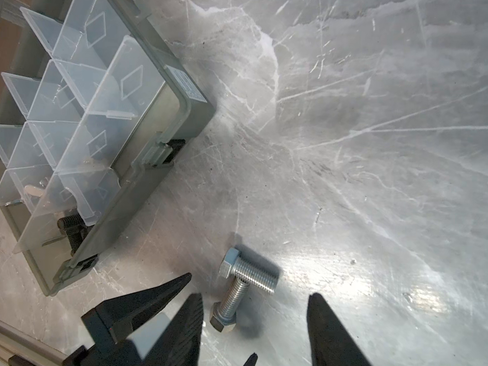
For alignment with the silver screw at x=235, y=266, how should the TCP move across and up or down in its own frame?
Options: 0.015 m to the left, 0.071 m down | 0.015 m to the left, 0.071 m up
0.015 m to the left, 0.071 m down

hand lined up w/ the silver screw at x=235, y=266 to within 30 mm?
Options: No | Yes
No

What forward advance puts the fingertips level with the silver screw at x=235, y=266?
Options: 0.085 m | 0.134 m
0.085 m

